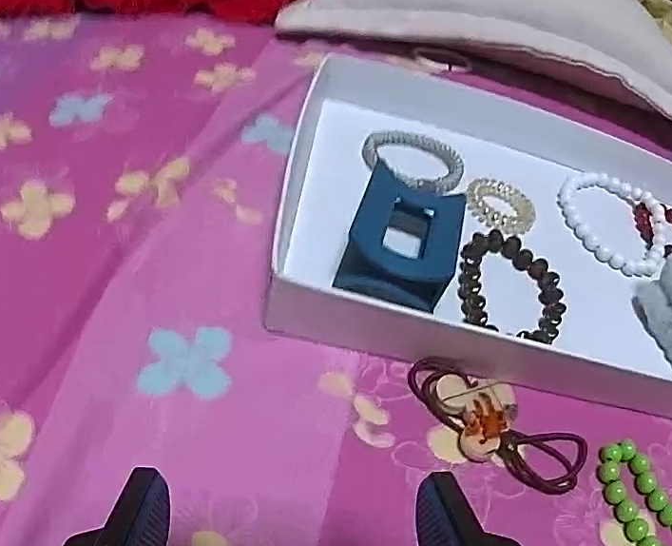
Operator: Depth-wise, which is further back, point (83, 264) or point (345, 532)?
Robot: point (83, 264)
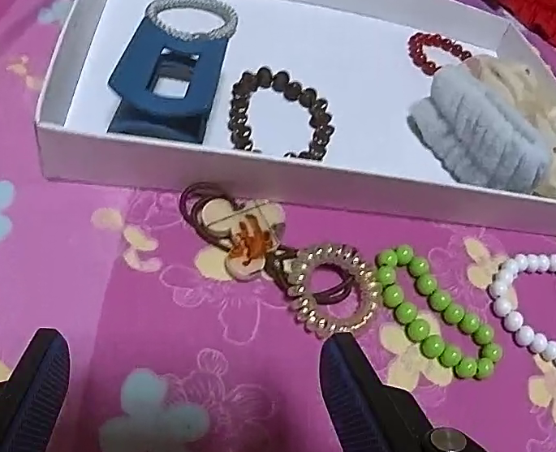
Operator: Depth-wise, which is further back, point (167, 120) or point (260, 427)?
Robot: point (167, 120)
